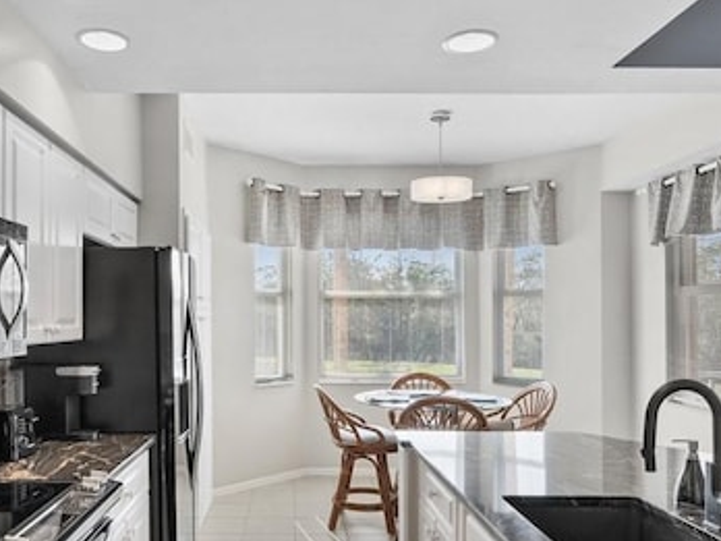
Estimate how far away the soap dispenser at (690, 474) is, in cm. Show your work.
Edges: (696, 440), (689, 508)
Actual size ≈ 18.0 cm
Apparent size = √((696 - 689)² + (508 - 440)²) = 68 px
Focal length ≈ 680 px
Depth = focal length · actual size / apparent size = 680 · 18.0 / 68 = 180.0 cm
